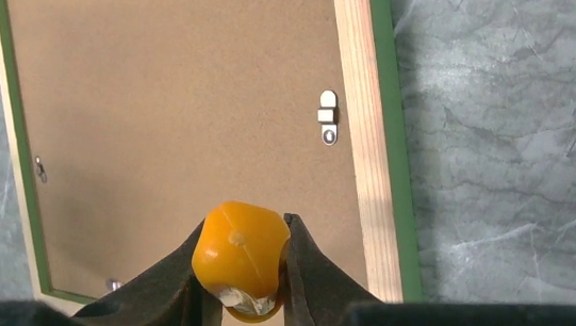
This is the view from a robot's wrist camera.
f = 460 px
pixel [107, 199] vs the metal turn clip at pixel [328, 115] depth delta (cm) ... 11.2
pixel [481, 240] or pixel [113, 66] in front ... pixel [481, 240]
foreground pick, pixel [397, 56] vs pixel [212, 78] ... pixel [397, 56]
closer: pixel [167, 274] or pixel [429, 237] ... pixel [167, 274]
